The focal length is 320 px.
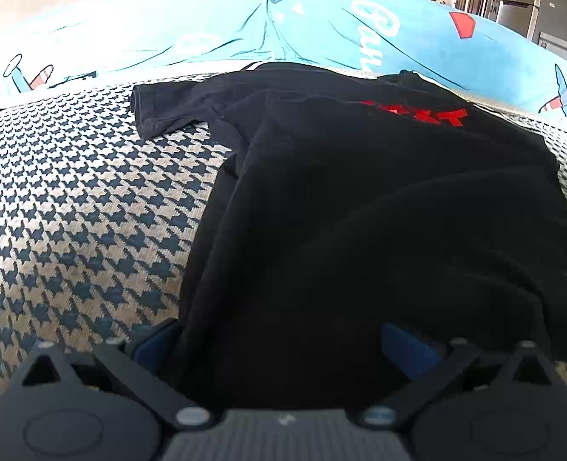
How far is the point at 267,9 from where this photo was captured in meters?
0.421

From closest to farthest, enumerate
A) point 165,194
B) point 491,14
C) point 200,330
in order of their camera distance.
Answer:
point 200,330 → point 165,194 → point 491,14

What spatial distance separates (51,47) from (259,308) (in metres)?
0.647

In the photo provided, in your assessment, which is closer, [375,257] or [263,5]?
[375,257]

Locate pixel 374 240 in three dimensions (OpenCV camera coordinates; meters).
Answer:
(0.052, 0.006, 0.176)

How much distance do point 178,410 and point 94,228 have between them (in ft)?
0.636

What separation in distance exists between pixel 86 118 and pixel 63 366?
39.0cm

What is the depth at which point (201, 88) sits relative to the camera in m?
0.335

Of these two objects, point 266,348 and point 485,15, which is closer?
point 266,348

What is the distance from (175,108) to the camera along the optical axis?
0.308 m

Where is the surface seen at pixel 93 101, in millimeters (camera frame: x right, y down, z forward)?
(-281, -196, 382)

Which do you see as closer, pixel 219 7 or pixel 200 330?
pixel 200 330

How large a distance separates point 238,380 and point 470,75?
0.612 meters

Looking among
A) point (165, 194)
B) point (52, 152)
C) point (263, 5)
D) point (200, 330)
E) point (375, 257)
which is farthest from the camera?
point (263, 5)

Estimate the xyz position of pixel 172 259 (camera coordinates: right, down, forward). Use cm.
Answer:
(-7.0, 1.7, 19.0)

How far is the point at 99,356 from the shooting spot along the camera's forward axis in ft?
0.247

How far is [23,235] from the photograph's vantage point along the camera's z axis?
0.645 ft

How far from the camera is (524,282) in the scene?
0.164 meters

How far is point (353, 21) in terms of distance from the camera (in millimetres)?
432

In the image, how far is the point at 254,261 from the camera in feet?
0.555

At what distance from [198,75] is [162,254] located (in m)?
0.358

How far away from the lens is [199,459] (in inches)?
1.78

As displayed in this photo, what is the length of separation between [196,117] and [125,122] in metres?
0.106
